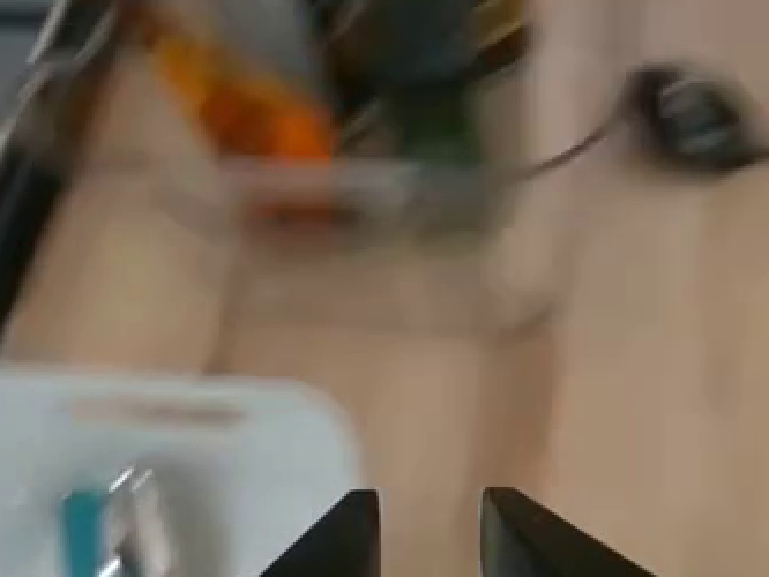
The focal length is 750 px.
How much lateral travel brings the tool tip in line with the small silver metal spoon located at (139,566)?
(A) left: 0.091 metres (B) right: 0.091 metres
(A)
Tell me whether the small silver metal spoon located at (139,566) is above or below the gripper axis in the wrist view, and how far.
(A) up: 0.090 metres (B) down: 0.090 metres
(B)
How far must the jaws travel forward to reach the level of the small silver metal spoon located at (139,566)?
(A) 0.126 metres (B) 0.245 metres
(A)
